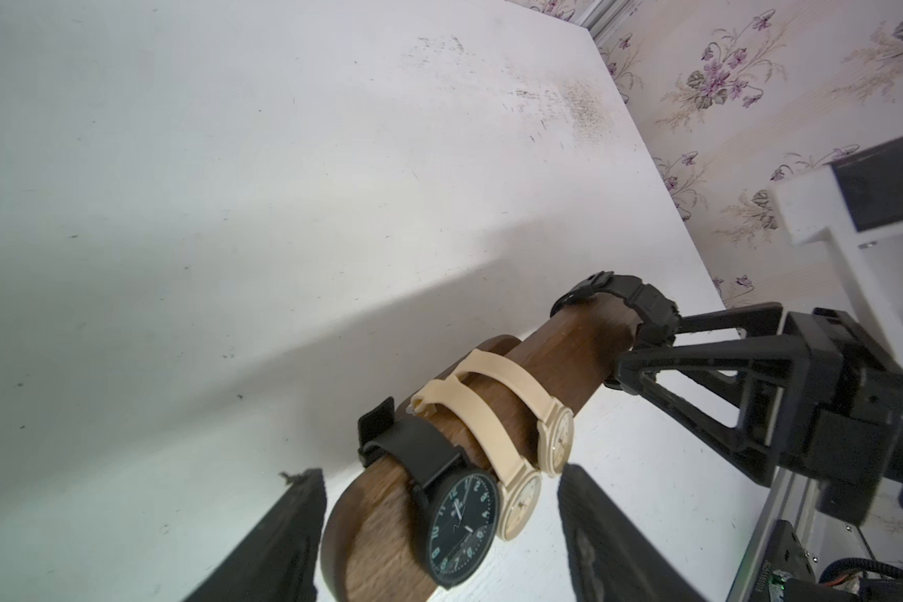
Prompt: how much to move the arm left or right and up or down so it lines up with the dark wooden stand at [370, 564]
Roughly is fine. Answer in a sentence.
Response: Getting the TCP in line with the dark wooden stand at [370, 564] takes 3 cm to the left and 5 cm down.

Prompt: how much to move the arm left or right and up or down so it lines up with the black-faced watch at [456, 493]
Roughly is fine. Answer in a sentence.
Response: Getting the TCP in line with the black-faced watch at [456, 493] takes 0 cm to the right and 4 cm down.

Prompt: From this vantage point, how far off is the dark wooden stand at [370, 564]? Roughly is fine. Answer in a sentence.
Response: The camera is separated from the dark wooden stand at [370, 564] by 12 cm.

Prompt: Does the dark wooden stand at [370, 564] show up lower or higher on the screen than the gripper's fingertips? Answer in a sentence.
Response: The dark wooden stand at [370, 564] is lower in the photo.

